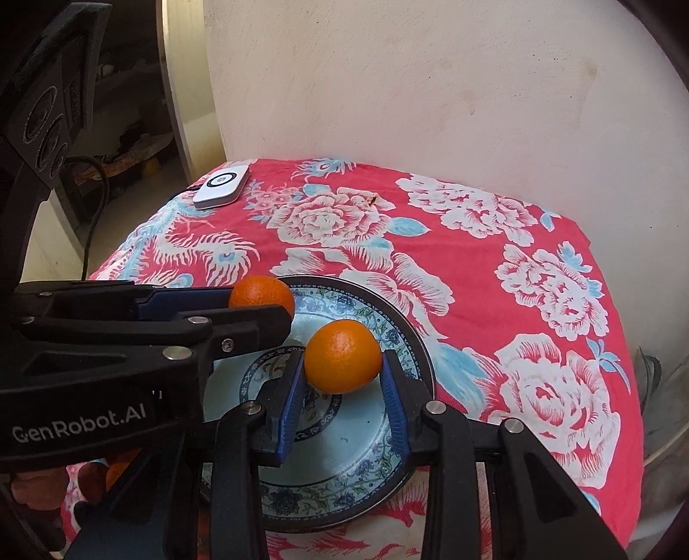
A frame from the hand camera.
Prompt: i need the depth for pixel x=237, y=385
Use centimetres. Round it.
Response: ~13 centimetres

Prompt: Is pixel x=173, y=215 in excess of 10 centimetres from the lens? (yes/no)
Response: yes

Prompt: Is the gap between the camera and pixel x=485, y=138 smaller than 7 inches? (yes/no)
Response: no

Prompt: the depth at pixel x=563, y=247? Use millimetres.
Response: ~223 millimetres

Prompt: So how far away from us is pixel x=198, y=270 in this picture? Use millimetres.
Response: ~204 millimetres

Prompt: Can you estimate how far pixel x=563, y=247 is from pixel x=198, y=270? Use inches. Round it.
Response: ~15 inches

